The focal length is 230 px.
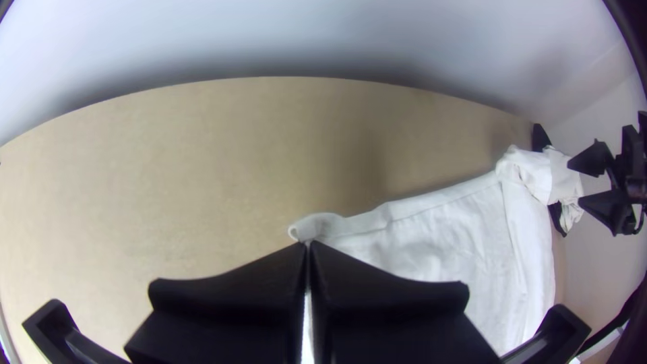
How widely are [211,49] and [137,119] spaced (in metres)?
0.164

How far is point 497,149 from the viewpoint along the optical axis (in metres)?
0.283

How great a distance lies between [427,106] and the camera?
0.247 meters

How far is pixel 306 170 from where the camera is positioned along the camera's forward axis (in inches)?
7.03

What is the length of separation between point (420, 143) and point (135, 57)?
1.228 feet

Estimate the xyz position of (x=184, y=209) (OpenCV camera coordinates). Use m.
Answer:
(-0.086, 0.016, 0.146)

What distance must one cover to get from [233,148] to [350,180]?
9.5 cm

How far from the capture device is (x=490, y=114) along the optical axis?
12.17 inches

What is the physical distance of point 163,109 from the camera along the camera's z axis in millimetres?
160

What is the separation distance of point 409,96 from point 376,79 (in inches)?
6.65

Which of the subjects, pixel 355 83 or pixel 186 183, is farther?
pixel 355 83

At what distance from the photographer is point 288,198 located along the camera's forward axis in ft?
0.553

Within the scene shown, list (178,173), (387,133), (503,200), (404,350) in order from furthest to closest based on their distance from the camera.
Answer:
1. (503,200)
2. (387,133)
3. (178,173)
4. (404,350)

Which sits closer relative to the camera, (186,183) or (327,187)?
(186,183)

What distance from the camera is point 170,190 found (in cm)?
14.6

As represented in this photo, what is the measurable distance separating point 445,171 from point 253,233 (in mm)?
208

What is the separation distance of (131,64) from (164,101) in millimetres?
165

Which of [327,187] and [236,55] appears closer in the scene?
[327,187]

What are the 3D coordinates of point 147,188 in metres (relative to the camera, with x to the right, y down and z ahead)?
(-0.117, 0.001, 0.141)

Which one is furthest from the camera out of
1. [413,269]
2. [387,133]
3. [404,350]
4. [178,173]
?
[387,133]

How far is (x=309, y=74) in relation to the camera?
345 mm

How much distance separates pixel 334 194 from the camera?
179mm

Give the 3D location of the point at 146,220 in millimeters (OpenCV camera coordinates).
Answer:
(-114, 24, 135)
